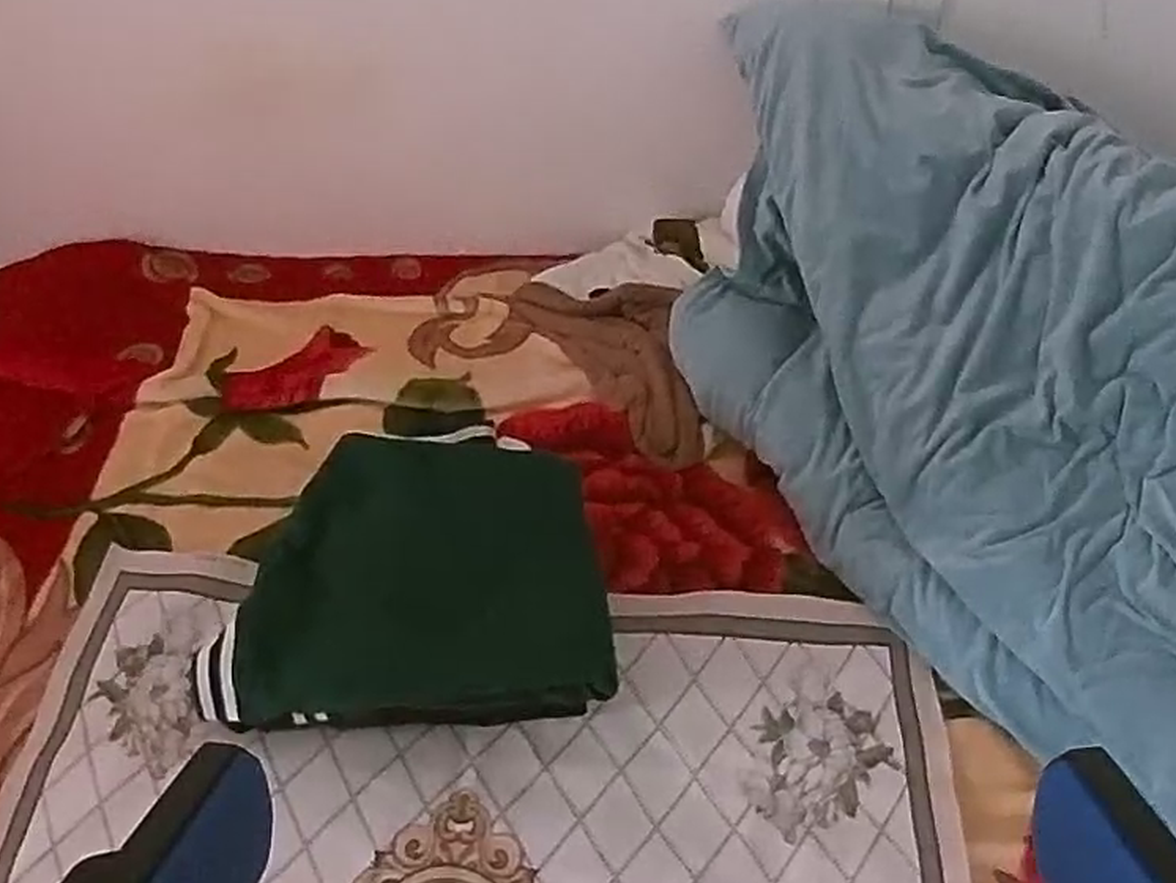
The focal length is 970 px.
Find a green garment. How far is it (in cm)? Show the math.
Location: (434, 581)
Endpoints: (258, 581), (600, 578)
Size in the image = √((600 - 258)² + (581 - 578)²) = 342 px
Real size ≈ 36.8 cm
Distance = focal length × real size / size in the image = 970 × 36.8 / 342 = 104.4 cm
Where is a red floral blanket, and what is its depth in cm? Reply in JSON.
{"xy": [145, 396], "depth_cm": 133.6}
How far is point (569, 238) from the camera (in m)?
1.609
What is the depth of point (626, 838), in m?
0.946
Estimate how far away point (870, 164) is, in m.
1.158
